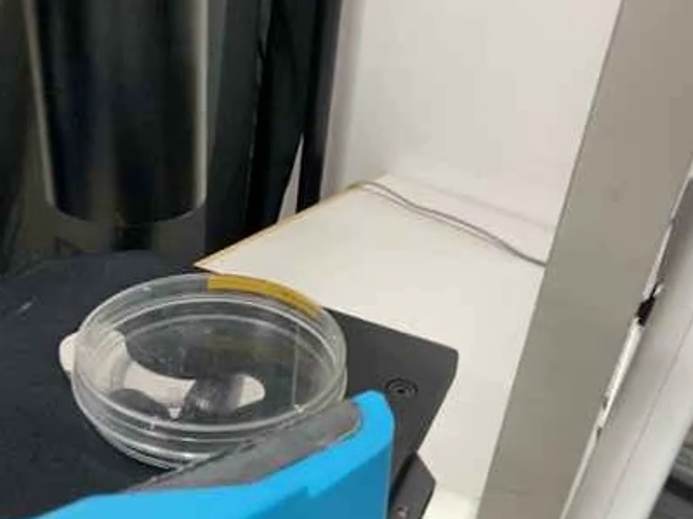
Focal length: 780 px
- distant one of pixel (x=205, y=433), the petri dish near (x=212, y=363): The petri dish near (x=212, y=363).
- farther of pixel (x=124, y=389) and pixel (x=165, y=132): Pixel (x=124, y=389).
- pixel (x=679, y=25) depth (from camera): 0.155m.
- depth of pixel (x=112, y=2): 0.202m.
